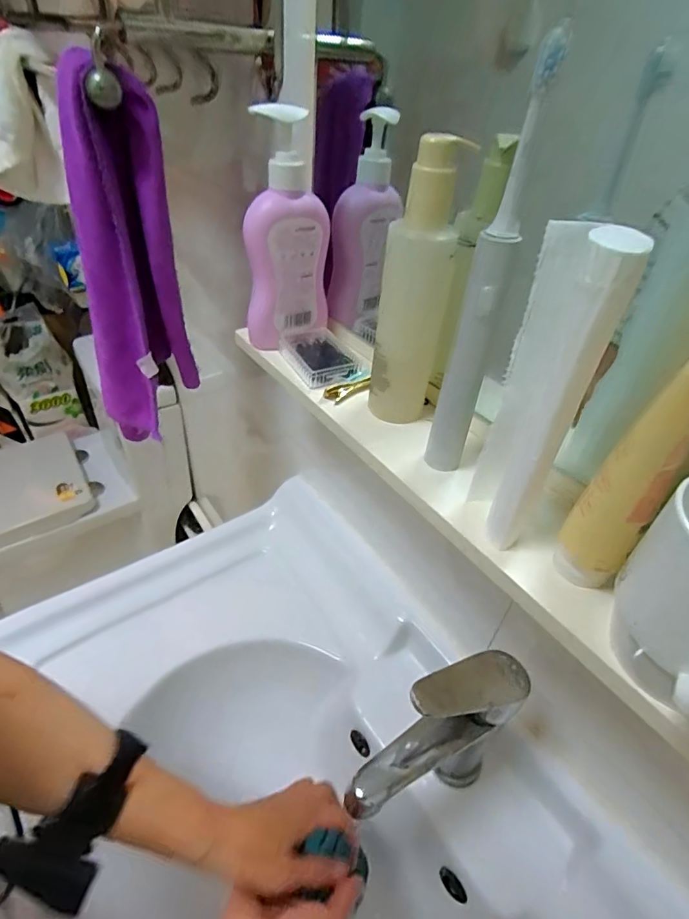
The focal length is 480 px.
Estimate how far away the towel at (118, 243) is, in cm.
52.4
